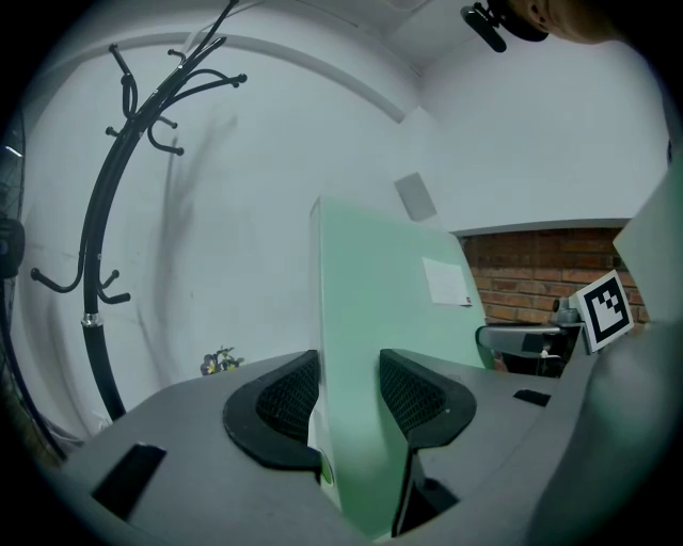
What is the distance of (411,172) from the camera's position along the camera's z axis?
0.74 m

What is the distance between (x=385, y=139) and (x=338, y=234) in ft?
2.94

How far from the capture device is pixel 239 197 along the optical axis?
407 millimetres

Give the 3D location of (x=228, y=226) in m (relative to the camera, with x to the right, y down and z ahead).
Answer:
(-0.337, -0.131, 0.399)

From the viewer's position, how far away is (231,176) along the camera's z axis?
38.7cm

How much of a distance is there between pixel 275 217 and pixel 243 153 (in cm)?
24.6

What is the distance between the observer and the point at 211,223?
0.37 m

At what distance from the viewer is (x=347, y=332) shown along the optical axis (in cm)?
10.3

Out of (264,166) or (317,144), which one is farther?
(317,144)

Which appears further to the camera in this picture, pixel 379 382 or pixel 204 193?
pixel 204 193

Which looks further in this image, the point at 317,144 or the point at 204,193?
the point at 317,144

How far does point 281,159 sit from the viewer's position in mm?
459

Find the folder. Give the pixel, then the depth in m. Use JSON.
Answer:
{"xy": [374, 310], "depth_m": 0.114}

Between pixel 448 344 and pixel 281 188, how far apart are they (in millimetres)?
568

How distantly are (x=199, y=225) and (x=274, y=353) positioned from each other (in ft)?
1.49

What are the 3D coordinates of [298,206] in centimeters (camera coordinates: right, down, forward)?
(-15.6, -21.6, 50.0)

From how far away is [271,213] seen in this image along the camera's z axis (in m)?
0.46

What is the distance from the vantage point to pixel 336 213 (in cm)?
13.7
